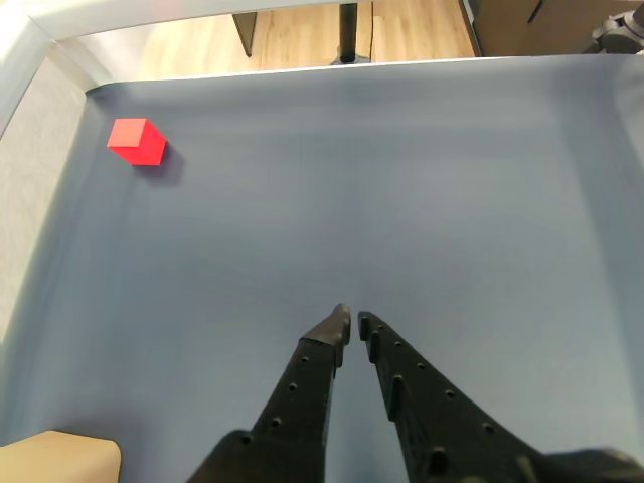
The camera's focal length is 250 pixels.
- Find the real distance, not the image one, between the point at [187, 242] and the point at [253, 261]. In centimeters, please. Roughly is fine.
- Approximately 6 centimeters.
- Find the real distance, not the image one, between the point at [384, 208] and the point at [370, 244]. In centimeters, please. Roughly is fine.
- Approximately 3 centimeters.
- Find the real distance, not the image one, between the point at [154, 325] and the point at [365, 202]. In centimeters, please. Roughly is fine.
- Approximately 21 centimeters.
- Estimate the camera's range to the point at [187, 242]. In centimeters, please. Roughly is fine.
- Approximately 22 centimeters.
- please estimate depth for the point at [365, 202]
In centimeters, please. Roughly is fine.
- Approximately 22 centimeters.
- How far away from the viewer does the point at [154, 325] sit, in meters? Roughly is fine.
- Approximately 0.21 meters.
